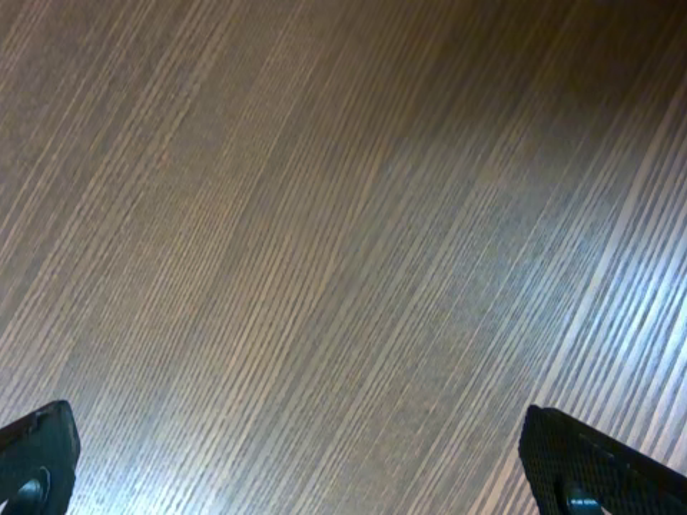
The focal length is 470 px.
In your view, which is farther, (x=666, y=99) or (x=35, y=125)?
(x=666, y=99)

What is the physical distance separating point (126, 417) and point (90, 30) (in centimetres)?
20.1

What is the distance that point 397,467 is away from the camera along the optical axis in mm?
234

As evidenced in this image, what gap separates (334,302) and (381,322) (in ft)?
0.085

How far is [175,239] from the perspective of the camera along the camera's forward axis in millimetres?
231

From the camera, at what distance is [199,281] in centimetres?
23.1

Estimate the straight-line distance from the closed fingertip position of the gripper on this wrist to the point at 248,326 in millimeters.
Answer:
143

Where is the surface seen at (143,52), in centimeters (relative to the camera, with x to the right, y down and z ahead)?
(-10.4, -10.7, 23.4)

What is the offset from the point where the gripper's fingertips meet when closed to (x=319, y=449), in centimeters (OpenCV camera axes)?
(-0.5, 6.2, 13.7)

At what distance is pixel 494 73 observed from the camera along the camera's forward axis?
0.247 meters

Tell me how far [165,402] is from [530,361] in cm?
18.5

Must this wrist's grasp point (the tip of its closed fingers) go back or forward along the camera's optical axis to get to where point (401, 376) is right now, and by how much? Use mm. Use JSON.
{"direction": "forward", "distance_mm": 142}

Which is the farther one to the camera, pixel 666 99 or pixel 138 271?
pixel 666 99

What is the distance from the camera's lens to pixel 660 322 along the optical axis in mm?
247

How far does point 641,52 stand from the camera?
25.4 centimetres

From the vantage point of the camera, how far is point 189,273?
0.231 meters

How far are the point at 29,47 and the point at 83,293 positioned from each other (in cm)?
13.3

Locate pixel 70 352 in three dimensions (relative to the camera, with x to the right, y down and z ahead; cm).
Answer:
(-13.8, 4.8, 22.4)

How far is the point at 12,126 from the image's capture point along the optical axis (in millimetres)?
227

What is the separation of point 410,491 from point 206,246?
160mm

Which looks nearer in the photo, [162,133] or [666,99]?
[162,133]

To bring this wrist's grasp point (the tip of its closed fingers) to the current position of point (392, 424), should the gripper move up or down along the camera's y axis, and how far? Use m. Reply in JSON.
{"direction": "down", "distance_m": 0.049}

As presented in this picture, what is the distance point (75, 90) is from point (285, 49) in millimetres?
112

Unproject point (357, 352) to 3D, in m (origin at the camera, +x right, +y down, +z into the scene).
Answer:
(0.006, 0.048, 0.235)

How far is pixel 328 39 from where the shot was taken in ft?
0.791
